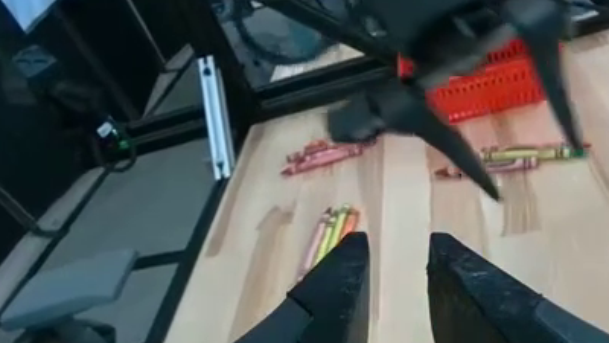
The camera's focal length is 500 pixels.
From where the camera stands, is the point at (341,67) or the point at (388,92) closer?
the point at (388,92)

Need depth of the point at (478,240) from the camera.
0.374 meters

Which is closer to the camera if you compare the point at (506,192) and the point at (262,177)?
the point at (506,192)

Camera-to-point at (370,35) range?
0.583 meters

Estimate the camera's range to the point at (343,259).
0.089 meters

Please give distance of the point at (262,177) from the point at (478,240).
0.271 meters

